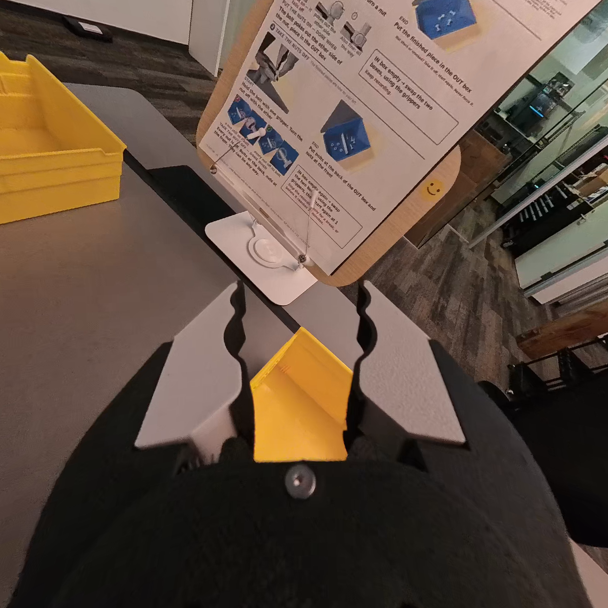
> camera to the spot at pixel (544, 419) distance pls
24 inches
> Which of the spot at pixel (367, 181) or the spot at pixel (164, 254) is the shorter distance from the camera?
the spot at pixel (367, 181)
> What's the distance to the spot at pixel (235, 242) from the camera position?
20 inches
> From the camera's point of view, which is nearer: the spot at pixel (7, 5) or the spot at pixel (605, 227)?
the spot at pixel (7, 5)
